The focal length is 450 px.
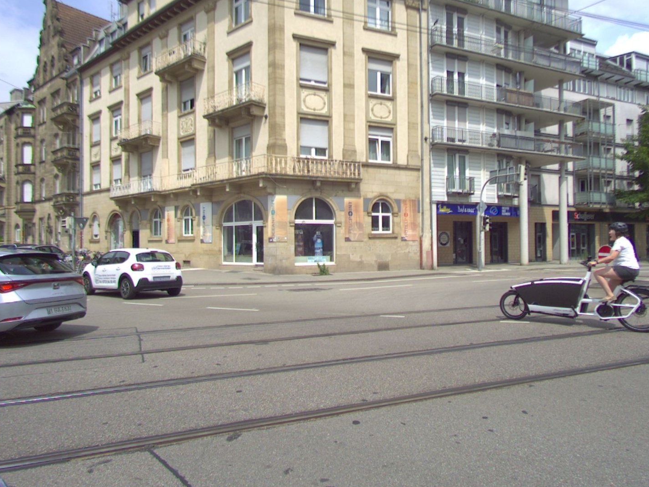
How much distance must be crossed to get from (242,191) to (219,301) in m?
12.1

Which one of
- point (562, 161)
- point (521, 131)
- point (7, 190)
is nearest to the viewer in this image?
point (521, 131)

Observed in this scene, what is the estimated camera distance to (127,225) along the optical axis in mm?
31656

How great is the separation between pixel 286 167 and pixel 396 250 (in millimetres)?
7542

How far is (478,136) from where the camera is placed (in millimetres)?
27373

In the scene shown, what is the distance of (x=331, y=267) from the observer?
903 inches

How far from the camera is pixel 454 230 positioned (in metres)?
31.9

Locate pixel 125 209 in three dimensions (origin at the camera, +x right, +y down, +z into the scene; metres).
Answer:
(-13.92, -2.33, 31.72)

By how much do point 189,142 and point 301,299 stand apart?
18158mm

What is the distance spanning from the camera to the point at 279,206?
21.8m

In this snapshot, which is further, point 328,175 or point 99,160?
point 99,160

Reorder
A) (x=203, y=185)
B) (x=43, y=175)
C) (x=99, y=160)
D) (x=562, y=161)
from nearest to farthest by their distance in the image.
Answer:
(x=203, y=185) < (x=562, y=161) < (x=99, y=160) < (x=43, y=175)

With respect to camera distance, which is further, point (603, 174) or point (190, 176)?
point (603, 174)

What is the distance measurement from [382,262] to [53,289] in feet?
62.7

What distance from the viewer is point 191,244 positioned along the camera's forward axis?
2650 cm

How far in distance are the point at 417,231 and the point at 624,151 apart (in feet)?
87.8

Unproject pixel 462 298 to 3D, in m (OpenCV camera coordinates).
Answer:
(3.64, 1.40, 11.96)

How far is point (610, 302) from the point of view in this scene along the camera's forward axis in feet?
24.3

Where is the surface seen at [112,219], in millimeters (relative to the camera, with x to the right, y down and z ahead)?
(-15945, -1734, 34290)

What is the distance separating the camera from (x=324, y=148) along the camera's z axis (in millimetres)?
23534

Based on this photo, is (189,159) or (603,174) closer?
(189,159)

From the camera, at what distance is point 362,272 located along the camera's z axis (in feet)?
77.2

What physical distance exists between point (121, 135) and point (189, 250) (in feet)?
34.3
